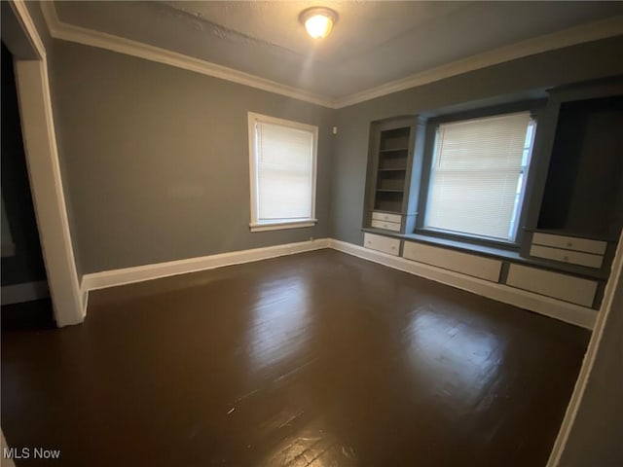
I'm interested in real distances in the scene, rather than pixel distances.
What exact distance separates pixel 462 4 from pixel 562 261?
249cm

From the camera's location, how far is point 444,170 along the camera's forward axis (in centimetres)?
367

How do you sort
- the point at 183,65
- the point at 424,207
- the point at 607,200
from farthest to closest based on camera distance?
the point at 424,207, the point at 183,65, the point at 607,200

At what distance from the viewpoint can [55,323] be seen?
2.13 meters

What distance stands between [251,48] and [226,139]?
112 centimetres

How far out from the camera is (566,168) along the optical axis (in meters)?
2.69

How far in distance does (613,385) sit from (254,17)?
2.97m

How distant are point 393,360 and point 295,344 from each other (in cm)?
73

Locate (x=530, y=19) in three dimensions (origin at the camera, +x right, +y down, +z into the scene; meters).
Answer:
(1.81, -1.77, 2.17)

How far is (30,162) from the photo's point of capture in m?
1.84

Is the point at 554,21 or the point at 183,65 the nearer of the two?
the point at 554,21

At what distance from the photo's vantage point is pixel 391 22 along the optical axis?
2273mm

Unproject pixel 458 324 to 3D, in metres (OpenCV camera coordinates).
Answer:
(1.36, 0.84, 2.42)

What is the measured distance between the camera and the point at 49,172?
188cm

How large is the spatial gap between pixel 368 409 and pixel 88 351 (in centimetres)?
193

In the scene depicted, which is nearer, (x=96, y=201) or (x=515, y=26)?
(x=515, y=26)

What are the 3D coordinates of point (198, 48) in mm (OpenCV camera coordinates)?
(-1211, -1981, 2799)

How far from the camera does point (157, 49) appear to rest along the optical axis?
2.80 metres

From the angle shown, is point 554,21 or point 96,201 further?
point 96,201

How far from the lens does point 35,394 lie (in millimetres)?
1477

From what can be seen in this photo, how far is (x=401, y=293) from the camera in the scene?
3.06 meters

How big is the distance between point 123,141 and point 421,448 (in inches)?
143

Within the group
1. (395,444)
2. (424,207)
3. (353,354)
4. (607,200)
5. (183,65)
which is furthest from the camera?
(424,207)
